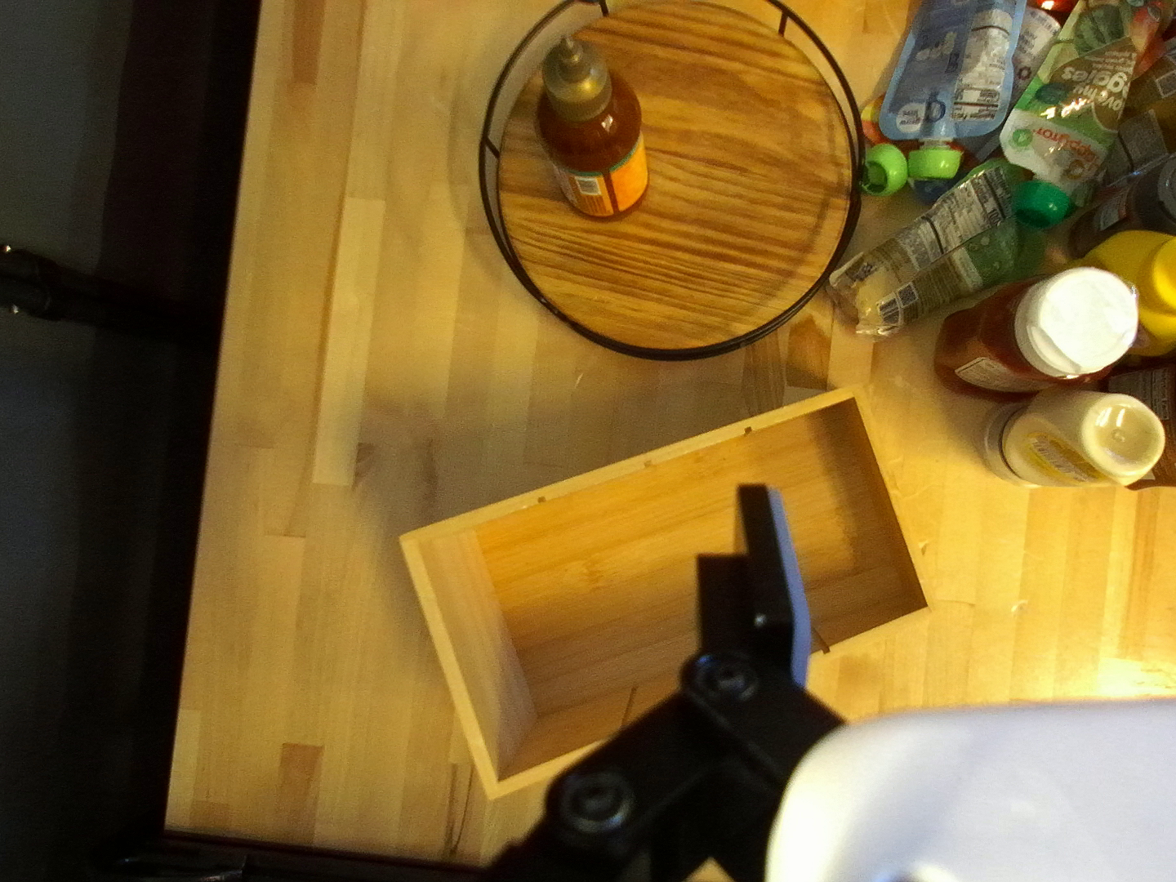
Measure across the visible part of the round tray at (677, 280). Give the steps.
True span ≈ 24.4 cm
Edge pixels: (481, 179), (857, 179)
Span in pixels = 857 - 481 = 376 px
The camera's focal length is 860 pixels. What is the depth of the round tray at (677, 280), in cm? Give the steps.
Distance from the camera = focal length * true span / span in pixels = 860 * 24.4 / 376 = 55.8 cm
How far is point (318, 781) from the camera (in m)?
0.575
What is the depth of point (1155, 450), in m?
0.429
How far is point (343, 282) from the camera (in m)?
0.580
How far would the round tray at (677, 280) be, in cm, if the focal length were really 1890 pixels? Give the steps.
Distance from the camera = focal length * true span / span in pixels = 1890 * 24.4 / 376 = 122.6 cm
